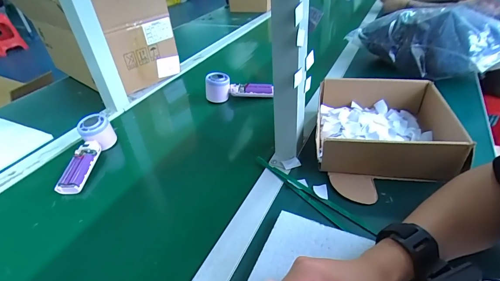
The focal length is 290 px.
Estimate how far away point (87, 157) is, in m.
0.511
